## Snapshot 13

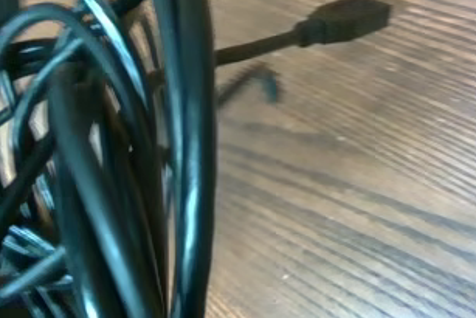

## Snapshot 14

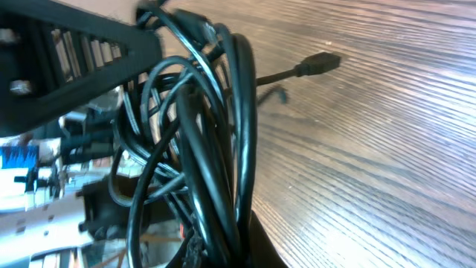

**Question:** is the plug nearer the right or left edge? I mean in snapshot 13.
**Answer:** right

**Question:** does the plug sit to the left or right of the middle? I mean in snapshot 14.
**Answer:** right

